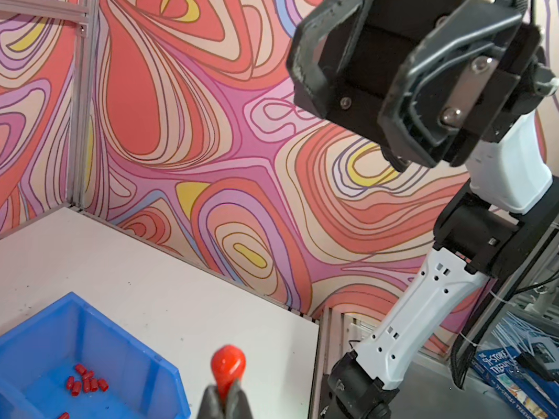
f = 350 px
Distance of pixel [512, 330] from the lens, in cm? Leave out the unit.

102.7

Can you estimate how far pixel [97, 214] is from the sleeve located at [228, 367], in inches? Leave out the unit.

39.6

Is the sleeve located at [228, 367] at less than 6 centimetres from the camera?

no

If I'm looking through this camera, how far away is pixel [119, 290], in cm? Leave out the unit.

68.8

